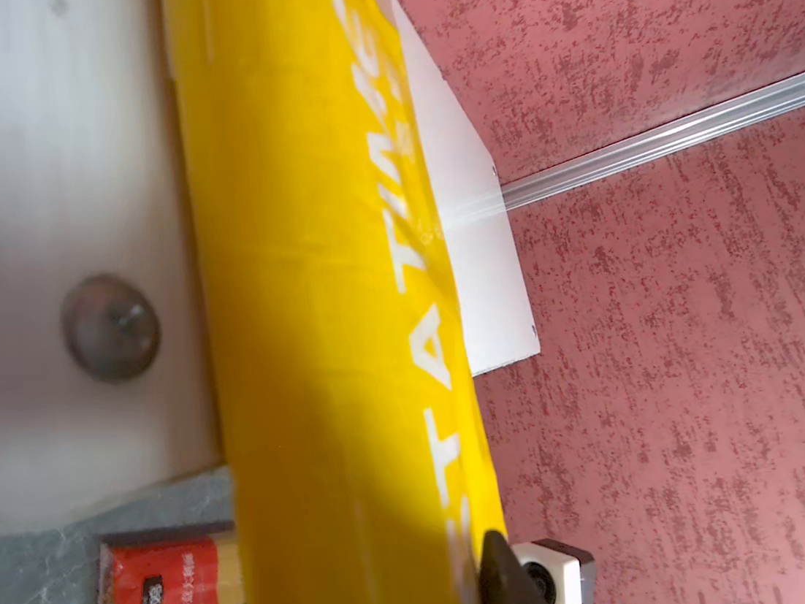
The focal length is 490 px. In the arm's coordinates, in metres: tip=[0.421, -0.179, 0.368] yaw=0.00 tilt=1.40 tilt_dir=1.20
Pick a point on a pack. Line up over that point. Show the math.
Pack: at (326, 297)
Going straight down, the gripper lands at: (369, 565)
Error right in the image ≈ -0.048 m
Error up in the image ≈ 0.022 m
Image right, in the arm's axes = (cos(yaw), sin(yaw)) = (cos(0.00), sin(0.00)) = (1.000, 0.000)
Image up, in the arm's axes = (-sin(yaw), cos(yaw)) = (0.000, 1.000)
Move = error right × image right + error up × image up = -0.048 × (1.000, 0.000) + 0.022 × (0.000, 1.000) = (-0.048, 0.022) m
Target = tip + move = (0.421, -0.179) + (-0.048, 0.022) = (0.373, -0.157) m
Length of the move = √((-0.048)² + 0.022²) = 0.053 m
Already lined up (within 0.02 m)? 0.053 ≥ 0.02, so no
